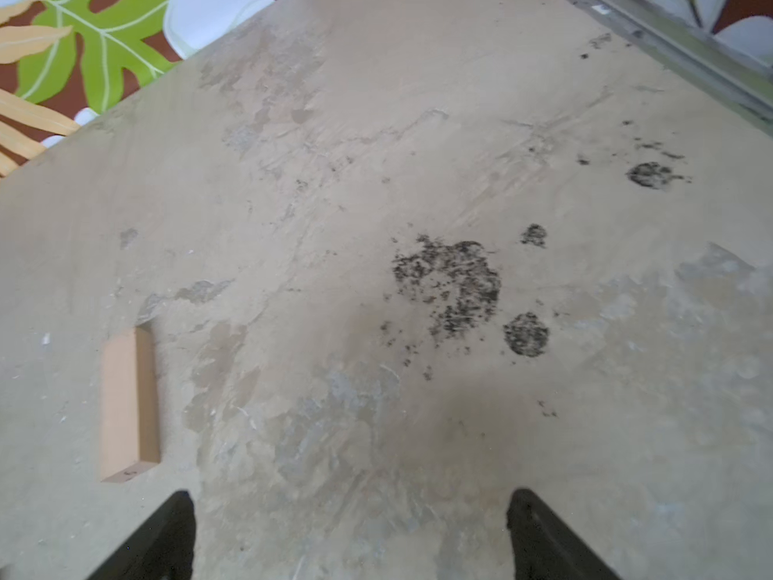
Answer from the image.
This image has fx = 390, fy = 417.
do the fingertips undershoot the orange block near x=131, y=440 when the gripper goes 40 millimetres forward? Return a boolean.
true

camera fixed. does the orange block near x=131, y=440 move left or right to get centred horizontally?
right

